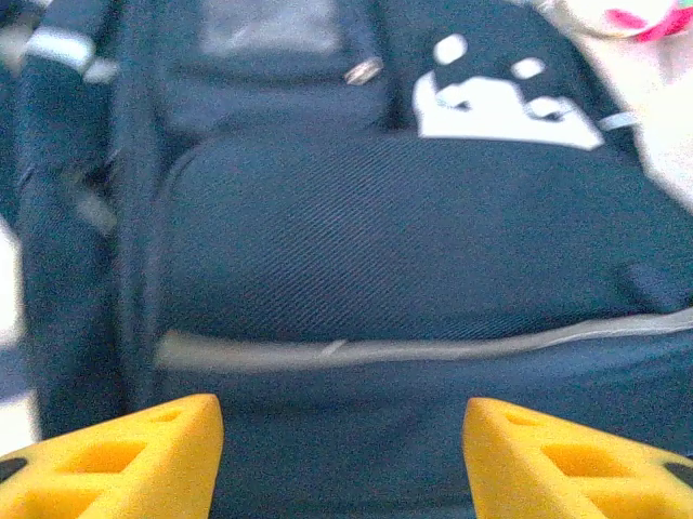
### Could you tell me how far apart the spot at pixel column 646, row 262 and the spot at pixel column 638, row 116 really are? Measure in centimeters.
32.2cm

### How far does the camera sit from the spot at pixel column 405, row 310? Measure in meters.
0.162m

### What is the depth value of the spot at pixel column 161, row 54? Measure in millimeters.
214mm

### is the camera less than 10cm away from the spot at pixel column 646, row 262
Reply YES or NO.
NO

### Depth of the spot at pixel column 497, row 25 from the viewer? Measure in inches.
11.5in

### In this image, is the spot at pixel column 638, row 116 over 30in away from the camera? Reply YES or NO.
NO

